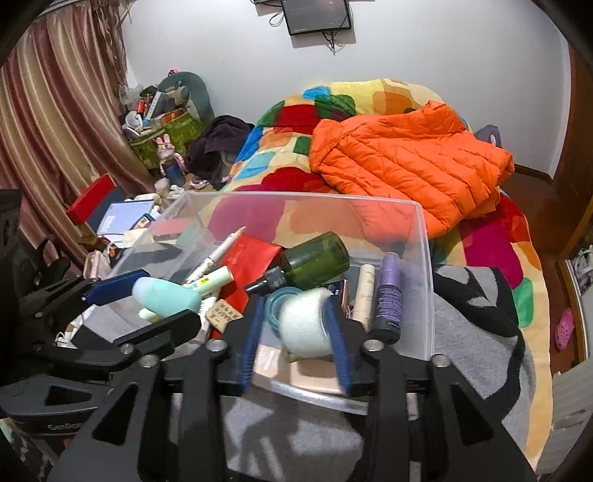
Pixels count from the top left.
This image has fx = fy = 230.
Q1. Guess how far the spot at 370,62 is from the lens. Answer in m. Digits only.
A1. 1.070

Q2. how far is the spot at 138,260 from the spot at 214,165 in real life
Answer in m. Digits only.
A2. 0.819

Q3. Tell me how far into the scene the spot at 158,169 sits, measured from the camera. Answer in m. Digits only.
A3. 1.630

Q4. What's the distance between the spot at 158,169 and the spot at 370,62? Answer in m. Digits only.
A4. 1.828

